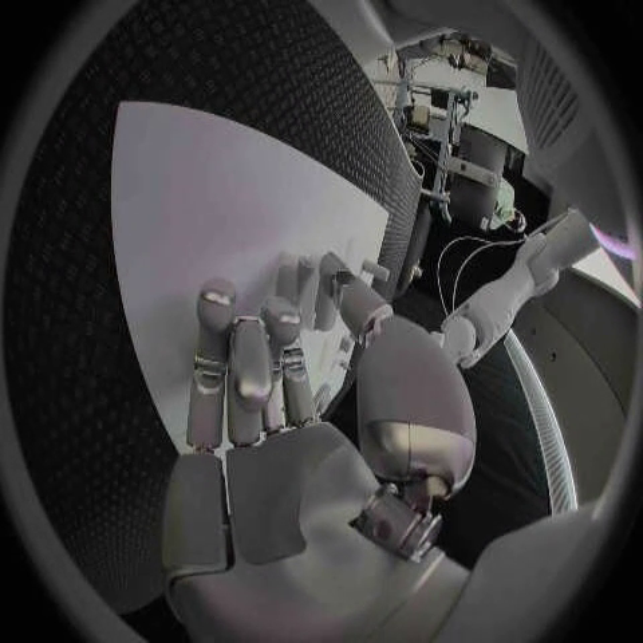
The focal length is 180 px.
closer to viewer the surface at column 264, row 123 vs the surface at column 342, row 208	the surface at column 264, row 123
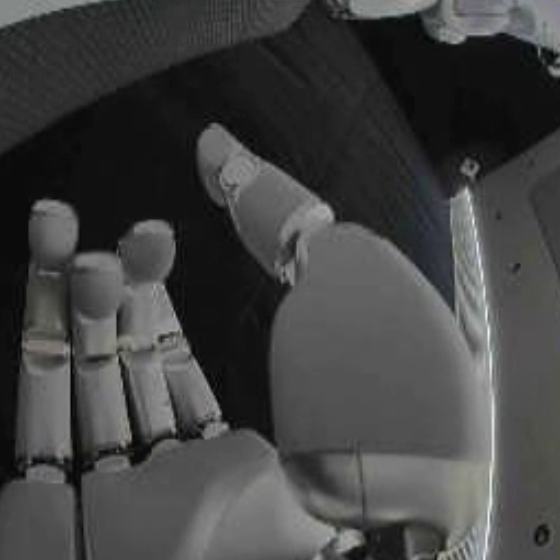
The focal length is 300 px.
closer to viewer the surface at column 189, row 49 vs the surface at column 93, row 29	the surface at column 93, row 29
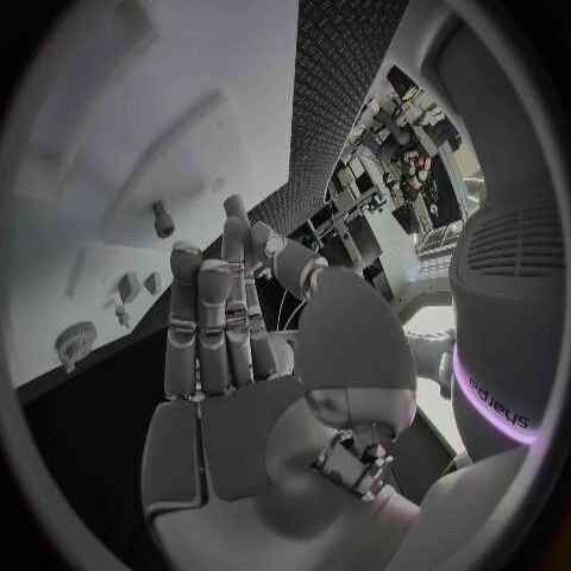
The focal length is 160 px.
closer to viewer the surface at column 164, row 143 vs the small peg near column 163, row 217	the surface at column 164, row 143
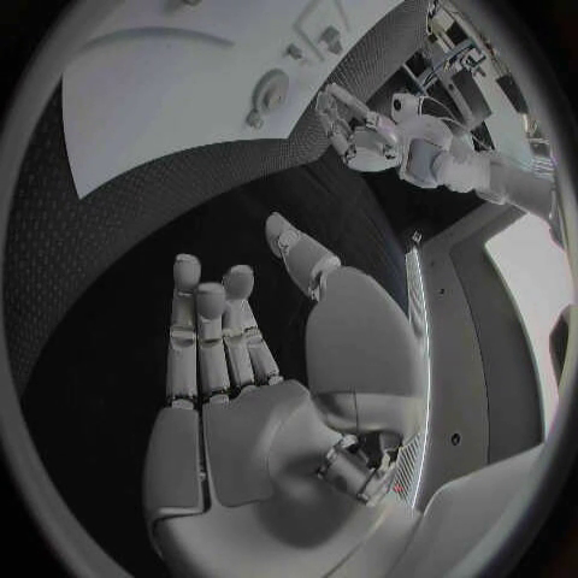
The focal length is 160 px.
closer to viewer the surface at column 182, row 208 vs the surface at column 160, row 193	the surface at column 160, row 193
